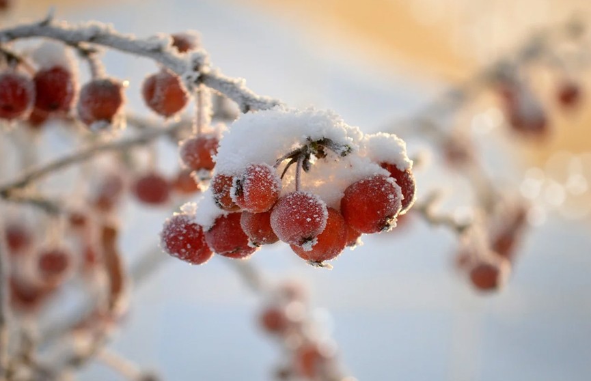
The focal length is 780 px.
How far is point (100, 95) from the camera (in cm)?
17.5
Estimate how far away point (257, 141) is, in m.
0.140
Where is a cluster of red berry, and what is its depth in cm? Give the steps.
Location: (282, 207)
Endpoints: (167, 220), (411, 168)
Apparent span = √((411 − 167)² + (220 − 168)²) = 249 px
Physical span ≈ 4.5 cm
Depth = focal length × physical span ÷ apparent span = 780 × 4.5 ÷ 249 = 14.1 cm
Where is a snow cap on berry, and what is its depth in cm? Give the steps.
Location: (279, 135)
Endpoints: (218, 149), (356, 127)
Apparent span = √((356 − 218)² + (149 − 127)²) = 140 px
Physical span ≈ 2.5 cm
Depth = focal length × physical span ÷ apparent span = 780 × 2.5 ÷ 140 = 13.9 cm
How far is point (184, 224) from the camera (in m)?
0.158
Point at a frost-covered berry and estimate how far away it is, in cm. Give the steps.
Location: (372, 204)
Endpoints: (345, 220), (400, 187)
Apparent span = √((400 − 345)² + (220 − 187)²) = 64 px
Physical span ≈ 1.1 cm
Depth = focal length × physical span ÷ apparent span = 780 × 1.1 ÷ 64 = 13.4 cm
